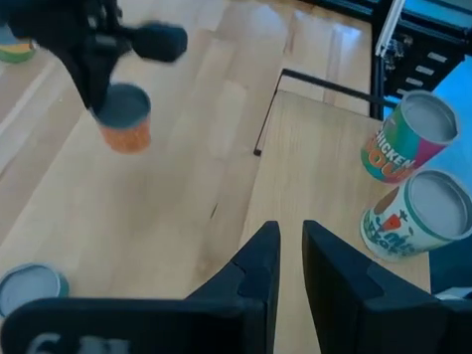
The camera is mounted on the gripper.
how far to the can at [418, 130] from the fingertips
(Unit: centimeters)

25.4 centimetres

